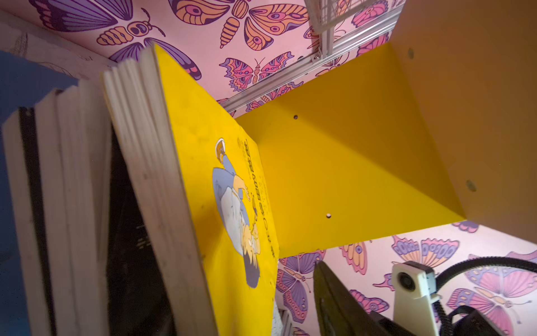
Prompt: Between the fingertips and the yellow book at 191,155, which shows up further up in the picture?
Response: The yellow book at 191,155.

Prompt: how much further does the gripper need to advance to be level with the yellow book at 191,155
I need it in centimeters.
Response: 1.1 centimeters.

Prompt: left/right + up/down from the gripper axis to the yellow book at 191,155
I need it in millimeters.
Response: 27 millimeters left / 55 millimeters up.

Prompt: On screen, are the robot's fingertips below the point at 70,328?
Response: No.

